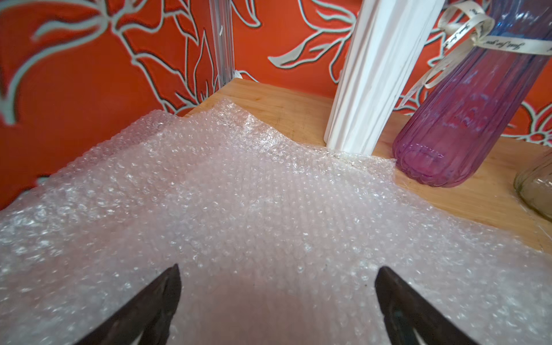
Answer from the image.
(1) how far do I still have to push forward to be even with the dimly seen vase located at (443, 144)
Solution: Looks like 16.5cm.
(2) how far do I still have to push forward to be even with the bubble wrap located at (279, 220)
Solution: Looks like 9.0cm.
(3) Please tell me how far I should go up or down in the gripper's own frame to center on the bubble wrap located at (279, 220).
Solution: Shift 4.7cm down.
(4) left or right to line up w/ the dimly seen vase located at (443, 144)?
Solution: From what I can see, right.
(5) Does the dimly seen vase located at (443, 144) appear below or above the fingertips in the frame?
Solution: In the frame, the dimly seen vase located at (443, 144) is above the fingertips.
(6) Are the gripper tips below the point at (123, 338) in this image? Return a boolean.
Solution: False.
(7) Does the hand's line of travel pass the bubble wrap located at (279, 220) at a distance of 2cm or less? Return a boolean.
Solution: false
